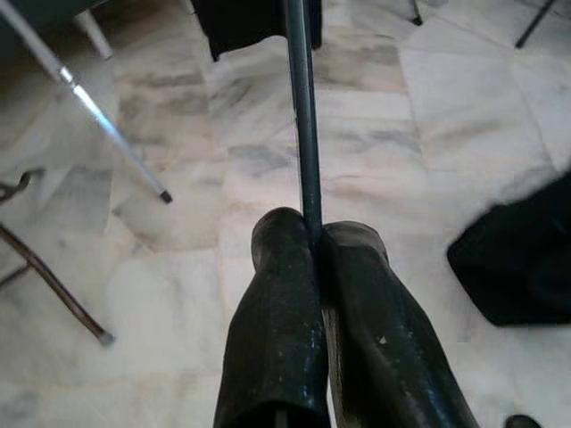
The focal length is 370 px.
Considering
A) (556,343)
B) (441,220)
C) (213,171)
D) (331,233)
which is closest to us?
(331,233)

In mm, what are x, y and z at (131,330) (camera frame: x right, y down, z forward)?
(-366, 273, 842)

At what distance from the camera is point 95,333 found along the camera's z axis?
809 millimetres

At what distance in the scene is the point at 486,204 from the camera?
0.903 meters

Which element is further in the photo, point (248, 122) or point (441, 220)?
point (248, 122)

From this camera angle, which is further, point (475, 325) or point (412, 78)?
point (412, 78)

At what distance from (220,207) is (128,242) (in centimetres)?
25.8

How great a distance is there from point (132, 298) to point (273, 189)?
450mm

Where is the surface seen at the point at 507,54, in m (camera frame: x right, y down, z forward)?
(0.718, -0.521, 1.178)

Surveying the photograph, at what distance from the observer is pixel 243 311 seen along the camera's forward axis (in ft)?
0.216

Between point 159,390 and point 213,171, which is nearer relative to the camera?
point 159,390

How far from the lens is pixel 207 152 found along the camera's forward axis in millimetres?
1089

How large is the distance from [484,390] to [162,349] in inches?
26.63

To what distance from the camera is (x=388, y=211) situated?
3.024 feet

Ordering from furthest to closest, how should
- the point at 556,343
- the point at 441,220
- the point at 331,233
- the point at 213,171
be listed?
the point at 213,171 > the point at 441,220 > the point at 556,343 > the point at 331,233

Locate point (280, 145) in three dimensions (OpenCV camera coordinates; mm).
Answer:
(-23, -201, 1073)

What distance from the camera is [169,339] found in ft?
2.704

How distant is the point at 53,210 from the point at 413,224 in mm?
997

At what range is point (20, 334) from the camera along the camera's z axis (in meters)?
0.866

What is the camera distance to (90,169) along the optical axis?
110.4 cm

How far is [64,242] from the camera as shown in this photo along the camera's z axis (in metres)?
0.976

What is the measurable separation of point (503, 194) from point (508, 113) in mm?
292

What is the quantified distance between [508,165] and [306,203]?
1049 millimetres
